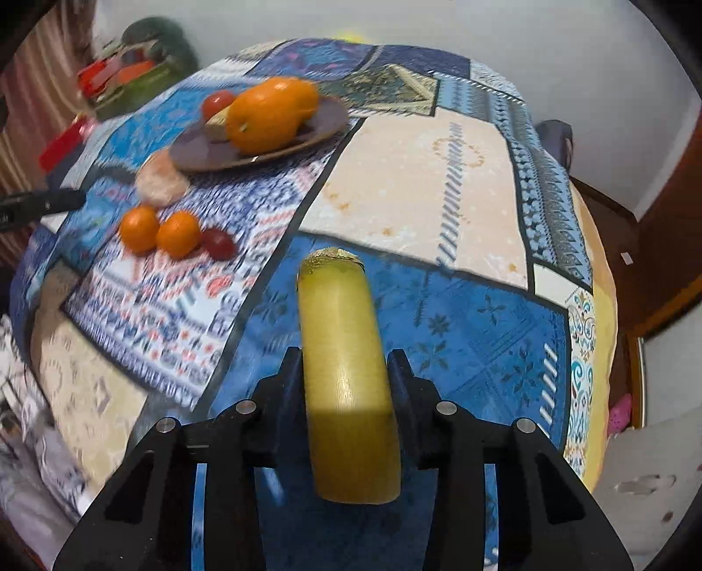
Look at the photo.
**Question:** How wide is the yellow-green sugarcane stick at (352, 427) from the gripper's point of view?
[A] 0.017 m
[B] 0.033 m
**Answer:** B

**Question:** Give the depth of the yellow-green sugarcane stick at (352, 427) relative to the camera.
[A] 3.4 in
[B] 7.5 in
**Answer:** A

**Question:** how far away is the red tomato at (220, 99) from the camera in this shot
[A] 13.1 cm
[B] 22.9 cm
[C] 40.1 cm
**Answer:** B

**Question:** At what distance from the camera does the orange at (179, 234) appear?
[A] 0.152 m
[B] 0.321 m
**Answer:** A

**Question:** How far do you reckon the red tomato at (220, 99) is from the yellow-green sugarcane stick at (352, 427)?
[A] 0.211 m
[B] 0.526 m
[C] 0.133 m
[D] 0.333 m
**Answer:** D

